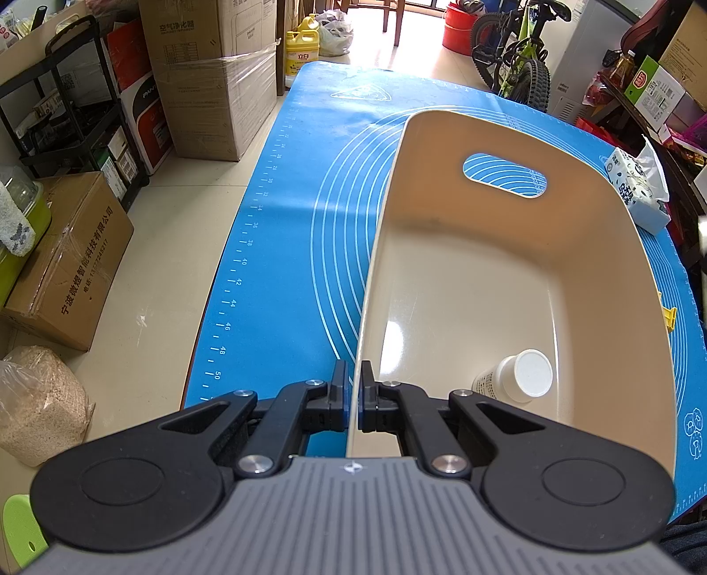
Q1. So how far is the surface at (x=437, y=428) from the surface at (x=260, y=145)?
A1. 110.4 cm

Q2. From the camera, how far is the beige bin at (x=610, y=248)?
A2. 21.4 cm

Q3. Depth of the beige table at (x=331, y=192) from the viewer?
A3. not found

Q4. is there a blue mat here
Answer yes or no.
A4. yes

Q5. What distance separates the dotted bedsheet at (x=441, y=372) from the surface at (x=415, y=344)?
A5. dotted bedsheet not found

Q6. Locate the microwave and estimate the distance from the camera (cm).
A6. no microwave in this image

